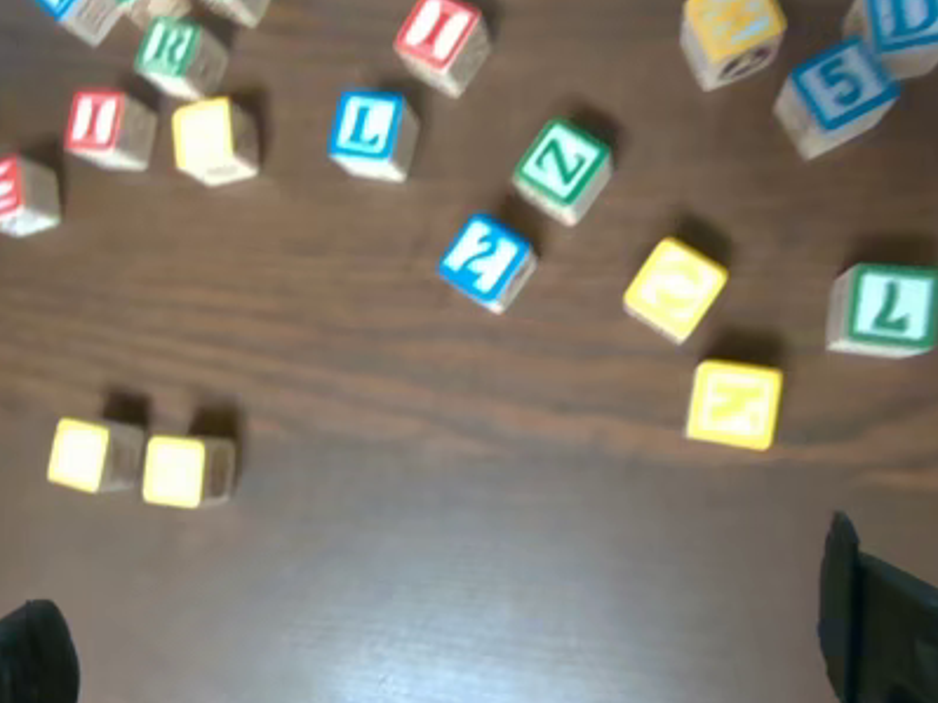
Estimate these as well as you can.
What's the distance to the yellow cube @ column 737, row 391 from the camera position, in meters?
0.295 meters.
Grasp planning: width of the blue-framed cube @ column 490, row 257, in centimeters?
3.5 centimeters.
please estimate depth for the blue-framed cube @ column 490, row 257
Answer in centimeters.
32.5 centimeters.
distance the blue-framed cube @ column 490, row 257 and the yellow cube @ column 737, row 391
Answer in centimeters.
11.3 centimeters.
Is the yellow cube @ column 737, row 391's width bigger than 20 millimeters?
Yes.
